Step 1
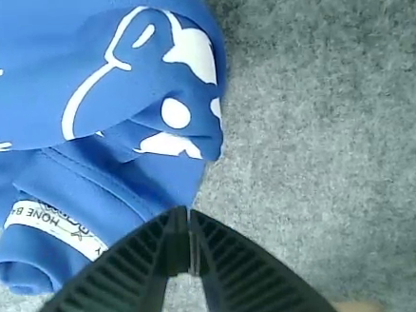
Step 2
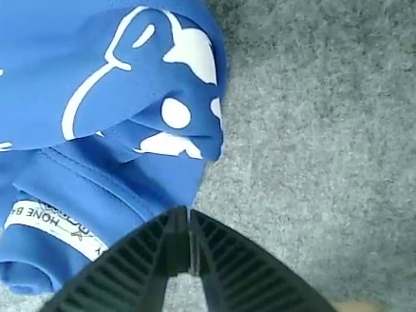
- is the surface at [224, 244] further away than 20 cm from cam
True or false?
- False
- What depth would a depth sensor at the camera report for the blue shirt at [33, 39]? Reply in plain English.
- I'd say 15.7 cm.
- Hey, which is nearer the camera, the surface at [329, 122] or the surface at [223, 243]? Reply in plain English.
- The surface at [223, 243] is nearer the lens.
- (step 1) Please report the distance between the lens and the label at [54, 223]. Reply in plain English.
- The camera is 18.4 cm from the label at [54, 223].
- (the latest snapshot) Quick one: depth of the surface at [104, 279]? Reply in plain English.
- 9.4 cm or so.
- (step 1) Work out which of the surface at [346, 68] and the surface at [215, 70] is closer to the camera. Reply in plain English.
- That's the surface at [215, 70].
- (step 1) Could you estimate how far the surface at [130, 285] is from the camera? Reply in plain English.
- Somewhere near 9.4 cm.
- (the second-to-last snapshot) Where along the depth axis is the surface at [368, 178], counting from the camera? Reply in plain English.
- 20.9 cm, roughly.
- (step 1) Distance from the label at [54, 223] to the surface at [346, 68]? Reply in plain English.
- Approximately 14.5 cm.
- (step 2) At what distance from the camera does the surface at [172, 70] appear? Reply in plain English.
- Estimated at 13.9 cm.
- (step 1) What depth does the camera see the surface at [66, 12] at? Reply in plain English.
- Depth: 15.4 cm.
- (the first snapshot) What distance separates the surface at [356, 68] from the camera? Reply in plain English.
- I'd estimate 19.3 cm.
